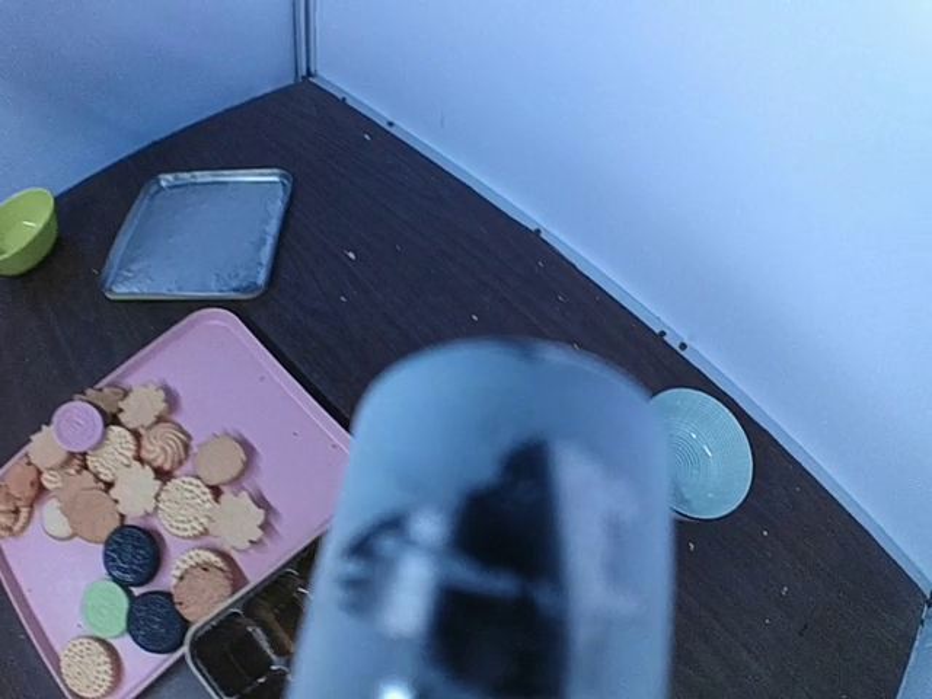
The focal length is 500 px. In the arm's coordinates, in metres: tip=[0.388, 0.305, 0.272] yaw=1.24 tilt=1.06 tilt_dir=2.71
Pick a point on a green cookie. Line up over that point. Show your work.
Green cookie: pixel (105, 603)
Spot straight below the gripper: (417, 645)
Error right in the image ≈ -0.229 m
Error up in the image ≈ -0.007 m (as if seen from straight overhead; perspective puts the point's pixel above the landing spot)
Image right, in the arm's axes = (cos(yaw), sin(yaw)) = (cos(1.24), sin(1.24)) = (0.325, 0.946)
Image up, in the arm's axes = (-sin(yaw), cos(yaw)) = (-0.946, 0.325)
Move = error right × image right + error up × image up = -0.229 × (0.325, 0.946) + (-0.007) × (-0.946, 0.325) = (-0.068, -0.219) m
New position = tip + move = (0.388, 0.305) + (-0.068, -0.219) = (0.320, 0.086) m
Length of the move = √((-0.068)² + (-0.219)²) = 0.229 m
Lined up before the move (within 0.02 m)? 0.229 ≥ 0.02, so no
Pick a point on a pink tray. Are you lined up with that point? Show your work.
Pink tray: pixel (227, 386)
Spot straight below the gripper: (417, 645)
Error right in the image ≈ -0.167 m
Error up in the image ≈ 0.185 m
Image right, in the arm's axes = (cos(yaw), sin(yaw)) = (cos(1.24), sin(1.24)) = (0.325, 0.946)
Image up, in the arm's axes = (-sin(yaw), cos(yaw)) = (-0.946, 0.325)
Move = error right × image right + error up × image up = -0.167 × (0.325, 0.946) + 0.185 × (-0.946, 0.325) = (-0.229, -0.098) m
New position = tip + move = (0.388, 0.305) + (-0.229, -0.098) = (0.159, 0.207) m
Length of the move = √((-0.229)² + (-0.098)²) = 0.249 m
Lined up (within 0.02 m)? 0.249 ≥ 0.02, so no
